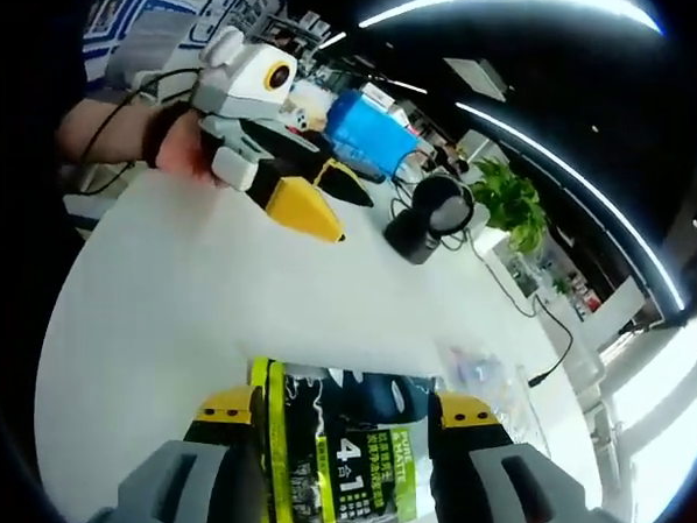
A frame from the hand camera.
Which has the lower depth value, the spot at pixel column 501, row 191 or the spot at pixel column 268, row 461? Answer: the spot at pixel column 268, row 461
Range to the spot at pixel column 400, row 227? Answer: approx. 34.8 centimetres
Please tell me the depth of the spot at pixel column 436, row 264 as seen from the camera. Answer: approx. 41.3 centimetres
Checking: how far is the spot at pixel column 353, row 447 from my camera right now? Answer: approx. 11.4 centimetres
Estimate the distance between the camera and the spot at pixel column 248, row 362. Answer: approx. 13.2 centimetres
what's the real distance the spot at pixel column 353, row 447 to the spot at pixel column 436, row 264 Answer: approx. 35.1 centimetres
How far off is the spot at pixel column 417, row 318 from whoever took this picture? Answer: approx. 26.6 centimetres
